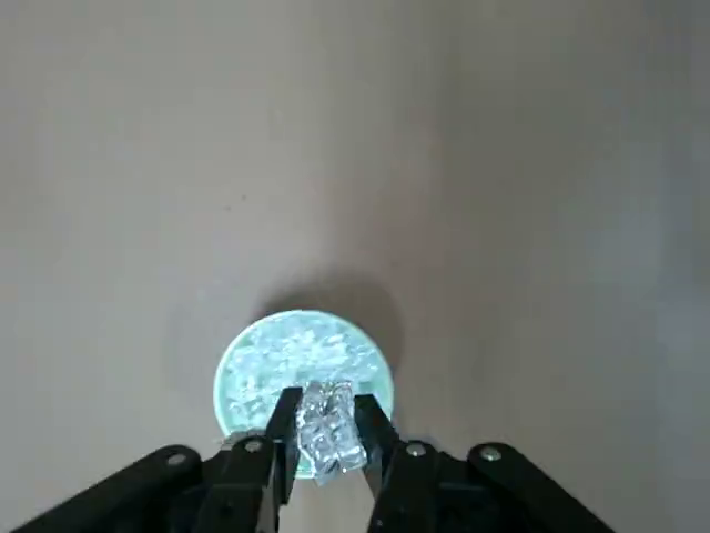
In camera coordinates, the ice cube at pixel (332, 434) has a depth of 135 millimetres.
From the look of it, point (302, 166) is 354 millimetres from the camera.
Measured in 3D, the distance from the ice cube at pixel (332, 434) to point (192, 359) is 277 millimetres.
As for point (237, 18) and point (24, 488), the farther away is point (24, 488).
The camera sees point (457, 20) at a depth of 340 millimetres.
